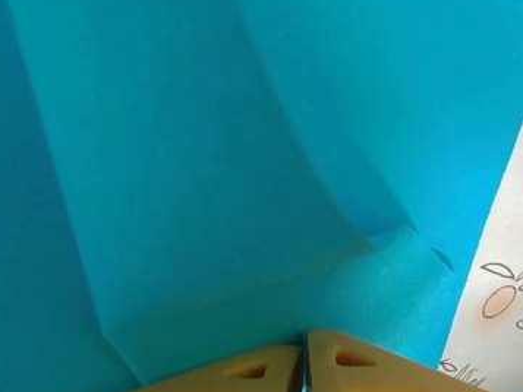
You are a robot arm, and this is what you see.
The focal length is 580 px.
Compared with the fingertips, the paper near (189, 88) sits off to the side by 1.2 centimeters left.
